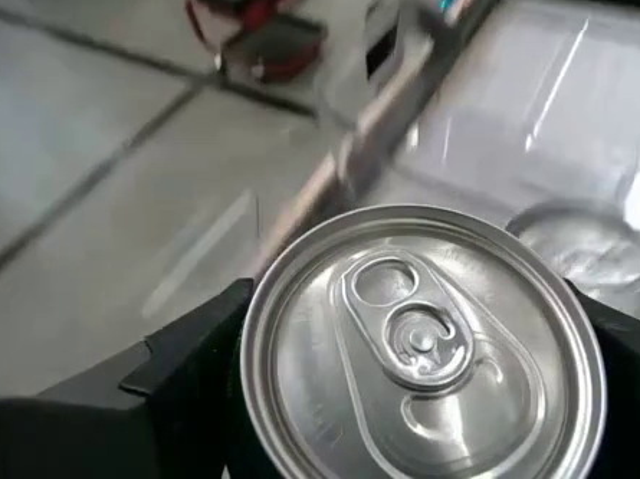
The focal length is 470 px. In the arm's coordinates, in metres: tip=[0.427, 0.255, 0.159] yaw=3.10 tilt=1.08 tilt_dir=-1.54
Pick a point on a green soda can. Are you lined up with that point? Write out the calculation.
Green soda can: at (423, 341)
Spot straight below the gripper: (404, 305)
Error right in the picture ~ 0.004 m
Error up in the picture ~ -0.021 m
Picture right, in the arm's axes = (cos(yaw), sin(yaw)) = (cos(3.10), sin(3.10)) = (-0.999, 0.042)
Picture up, in the arm's axes = (-sin(yaw), cos(yaw)) = (-0.042, -0.999)
Move = error right * picture right + error up * picture up = 0.004 * (-0.999, 0.042) + (-0.021) * (-0.042, -0.999) = (-0.003, 0.021) m
Target = tip + move = (0.427, 0.255) + (-0.003, 0.021) = (0.424, 0.276) m
Distance to move = sqrt((-0.003)**2 + 0.021**2) = 0.021 m
Lined up (within 0.02 m)? 0.021 >= 0.02, so no
